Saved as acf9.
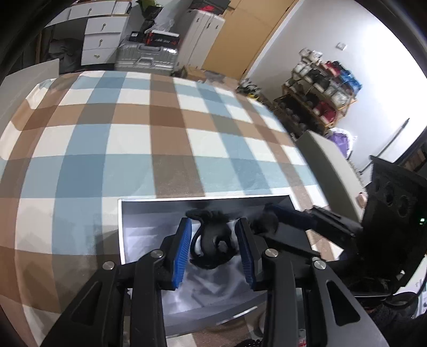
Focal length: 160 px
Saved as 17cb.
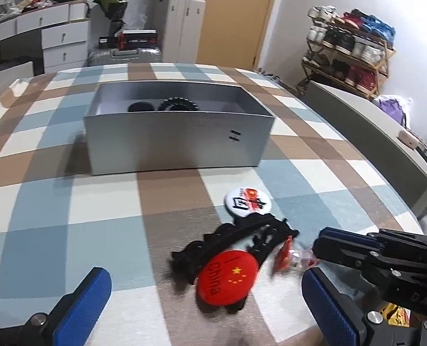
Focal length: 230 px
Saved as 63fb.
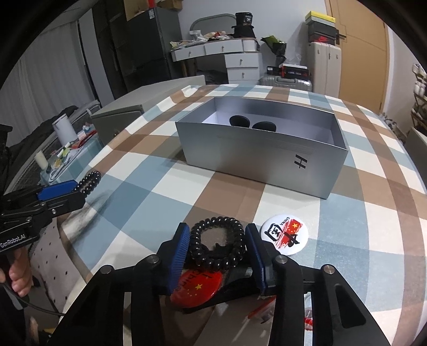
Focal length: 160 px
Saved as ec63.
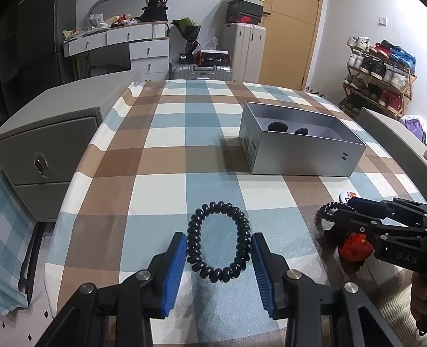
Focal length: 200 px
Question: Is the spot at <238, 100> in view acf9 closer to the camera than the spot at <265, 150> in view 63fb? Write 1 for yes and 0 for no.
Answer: 0

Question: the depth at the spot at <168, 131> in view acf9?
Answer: ~25.1 centimeters

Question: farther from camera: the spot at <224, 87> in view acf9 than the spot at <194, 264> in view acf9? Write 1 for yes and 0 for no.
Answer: 1

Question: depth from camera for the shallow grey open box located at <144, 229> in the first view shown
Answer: ~15.2 centimeters

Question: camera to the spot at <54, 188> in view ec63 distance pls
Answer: ~39.7 centimeters

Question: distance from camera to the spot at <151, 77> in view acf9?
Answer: ~33.3 centimeters

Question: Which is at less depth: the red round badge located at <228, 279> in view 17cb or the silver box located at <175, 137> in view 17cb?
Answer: the red round badge

